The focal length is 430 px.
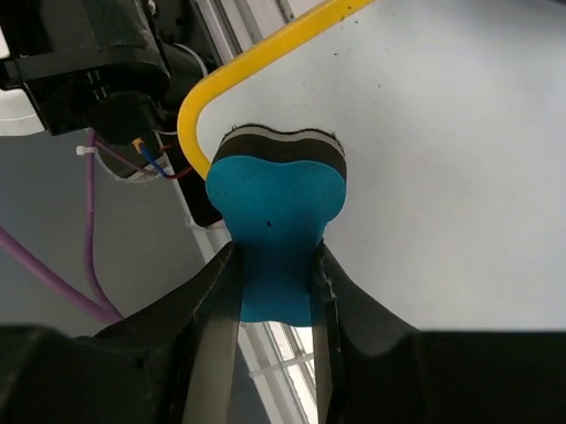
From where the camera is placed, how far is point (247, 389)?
1.117ft

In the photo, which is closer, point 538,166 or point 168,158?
point 538,166

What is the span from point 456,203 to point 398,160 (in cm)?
2.5

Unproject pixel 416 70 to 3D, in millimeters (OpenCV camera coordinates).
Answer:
(37, -40, 119)

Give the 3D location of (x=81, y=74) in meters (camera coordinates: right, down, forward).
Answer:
(-0.090, -0.062, 0.195)

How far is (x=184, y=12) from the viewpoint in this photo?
322 millimetres

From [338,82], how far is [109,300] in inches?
13.23

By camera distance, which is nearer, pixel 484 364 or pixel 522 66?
pixel 484 364

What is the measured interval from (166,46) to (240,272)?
193 mm

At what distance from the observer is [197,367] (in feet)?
0.247

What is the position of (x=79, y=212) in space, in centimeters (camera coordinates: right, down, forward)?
(-18.3, 0.0, 39.3)

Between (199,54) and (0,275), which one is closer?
(199,54)

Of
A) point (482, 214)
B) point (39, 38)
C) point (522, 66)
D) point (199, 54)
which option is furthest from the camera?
point (199, 54)

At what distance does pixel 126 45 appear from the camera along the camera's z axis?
0.664ft

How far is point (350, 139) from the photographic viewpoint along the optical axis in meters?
0.132

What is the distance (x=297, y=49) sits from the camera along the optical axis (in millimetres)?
116

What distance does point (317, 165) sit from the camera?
11.2 cm

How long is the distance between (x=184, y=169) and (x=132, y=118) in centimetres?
9.4

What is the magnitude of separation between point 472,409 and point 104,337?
0.059 meters

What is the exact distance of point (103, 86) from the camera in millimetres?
208

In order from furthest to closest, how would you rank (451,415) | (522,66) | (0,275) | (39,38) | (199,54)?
(0,275)
(199,54)
(39,38)
(522,66)
(451,415)

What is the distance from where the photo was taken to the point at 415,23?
112 millimetres
